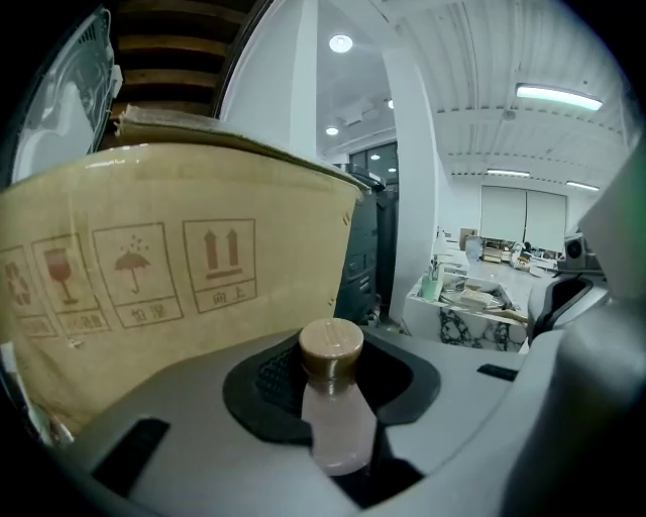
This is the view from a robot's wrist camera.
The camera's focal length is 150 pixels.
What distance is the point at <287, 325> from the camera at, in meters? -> 0.172 m
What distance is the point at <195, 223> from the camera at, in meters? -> 0.082 m
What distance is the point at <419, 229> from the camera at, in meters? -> 0.890 m
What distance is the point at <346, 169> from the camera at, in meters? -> 0.634 m
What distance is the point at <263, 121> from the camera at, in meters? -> 0.430 m
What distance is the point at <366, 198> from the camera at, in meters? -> 0.836 m
